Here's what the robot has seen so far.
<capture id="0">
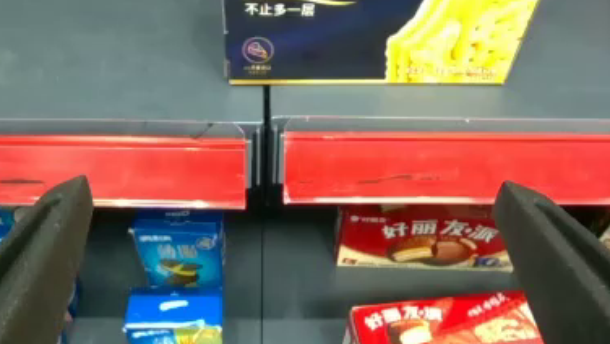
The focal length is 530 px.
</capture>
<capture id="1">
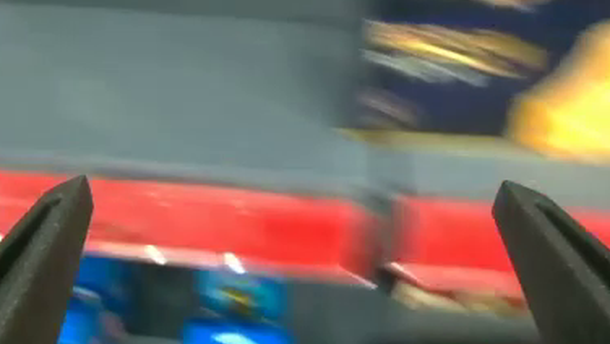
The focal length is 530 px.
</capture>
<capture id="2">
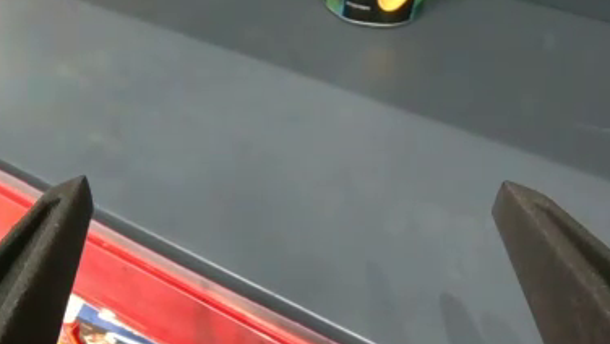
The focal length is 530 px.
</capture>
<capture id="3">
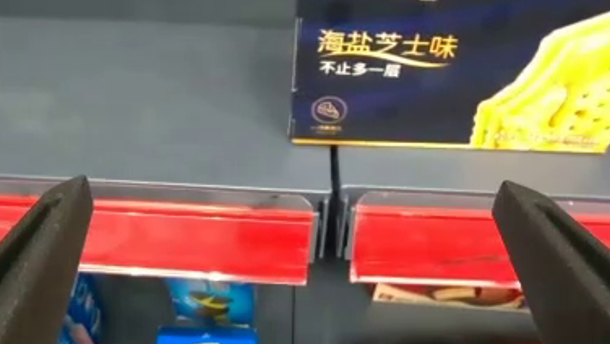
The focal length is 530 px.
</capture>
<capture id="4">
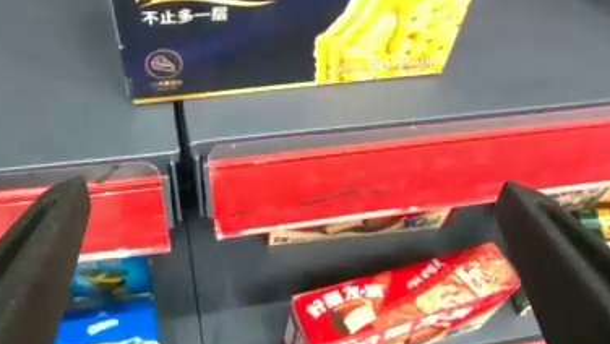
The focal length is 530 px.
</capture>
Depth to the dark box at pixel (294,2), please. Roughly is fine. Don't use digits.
two hundred seventeen millimetres

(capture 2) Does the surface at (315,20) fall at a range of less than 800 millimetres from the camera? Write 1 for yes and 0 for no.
1

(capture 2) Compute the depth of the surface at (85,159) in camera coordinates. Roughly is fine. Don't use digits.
two hundred sixty millimetres

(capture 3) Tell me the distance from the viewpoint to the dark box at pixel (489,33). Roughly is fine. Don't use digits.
two hundred eighteen millimetres

